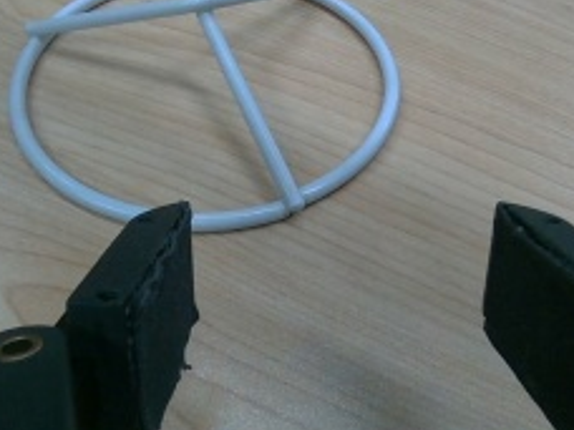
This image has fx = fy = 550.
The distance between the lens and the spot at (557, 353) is 8 cm.
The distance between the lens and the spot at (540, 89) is 21 cm.
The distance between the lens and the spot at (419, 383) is 14 cm.
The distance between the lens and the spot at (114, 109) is 19 cm.
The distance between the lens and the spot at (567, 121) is 20 cm.
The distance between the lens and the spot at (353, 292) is 15 cm.
